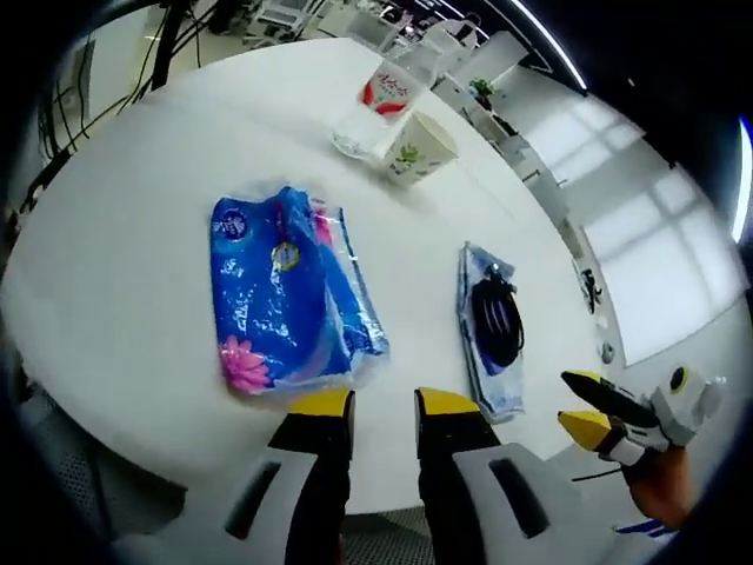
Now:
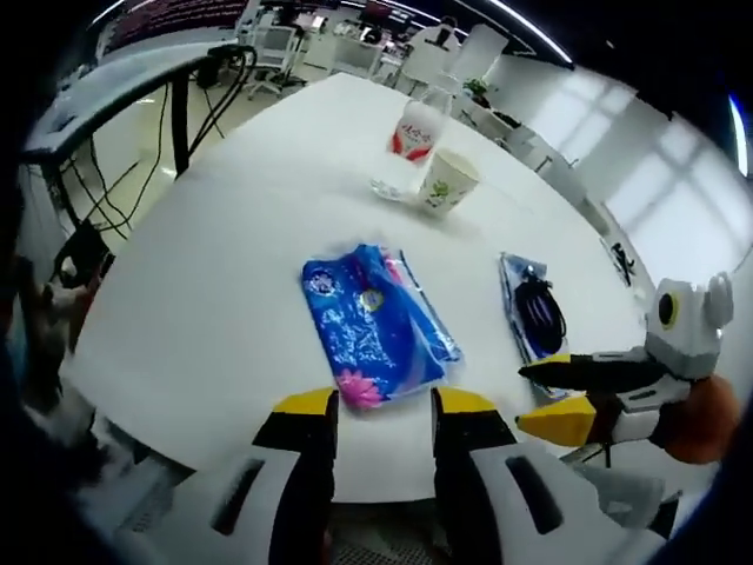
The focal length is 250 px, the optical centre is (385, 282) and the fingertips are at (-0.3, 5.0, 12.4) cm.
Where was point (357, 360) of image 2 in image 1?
[249, 328]
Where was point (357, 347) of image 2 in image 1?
[252, 312]
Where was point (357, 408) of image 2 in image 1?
[236, 390]
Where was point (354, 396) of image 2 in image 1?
[235, 373]
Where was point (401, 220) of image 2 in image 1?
[357, 180]
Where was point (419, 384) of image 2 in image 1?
[317, 375]
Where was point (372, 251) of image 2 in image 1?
[296, 196]
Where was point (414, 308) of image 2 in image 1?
[338, 279]
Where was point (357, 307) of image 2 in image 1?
[265, 263]
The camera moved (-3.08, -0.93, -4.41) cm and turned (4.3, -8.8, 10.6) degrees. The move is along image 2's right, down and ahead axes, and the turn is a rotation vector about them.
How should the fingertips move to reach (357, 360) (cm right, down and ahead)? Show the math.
Same point in image 1: (249, 328)
Lens distortion: too large to triangulate
Depth ≈ 17.8 cm
Right of the camera ≈ -2.1 cm
Down from the camera ≈ 5.8 cm
Offset = (right, down, depth) - fingertips = (-2.1, 5.8, 17.8) - (-0.3, 5.0, 12.4) = (-1.8, 0.8, 5.4) cm
If I closed now, would that point be between the fingertips? no
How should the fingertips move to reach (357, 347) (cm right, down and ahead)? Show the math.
Same point in image 1: (252, 312)
Lens distortion: too large to triangulate
Depth ≈ 18.4 cm
Right of the camera ≈ -2.1 cm
Down from the camera ≈ 5.0 cm
Offset = (right, down, depth) - fingertips = (-2.1, 5.0, 18.4) - (-0.3, 5.0, 12.4) = (-1.8, 0.0, 6.0) cm
If I closed now, would that point be between the fingertips? no
